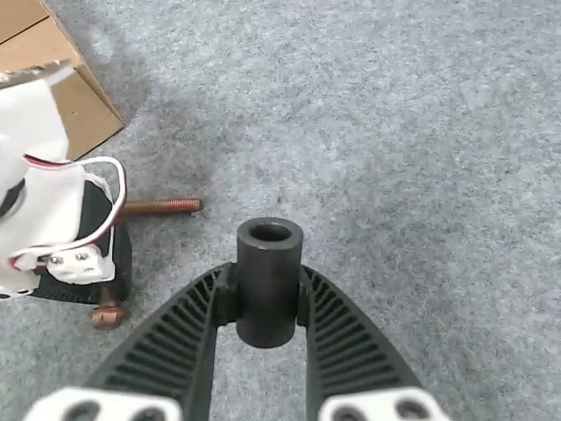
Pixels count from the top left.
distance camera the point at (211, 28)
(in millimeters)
Around 350 millimeters.
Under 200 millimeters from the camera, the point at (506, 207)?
No.
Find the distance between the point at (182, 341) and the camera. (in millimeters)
Around 93 millimeters.
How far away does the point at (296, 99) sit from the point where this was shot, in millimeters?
Around 302 millimeters.
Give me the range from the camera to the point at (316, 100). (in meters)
Around 0.299 meters.
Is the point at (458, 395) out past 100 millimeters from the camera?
Yes.
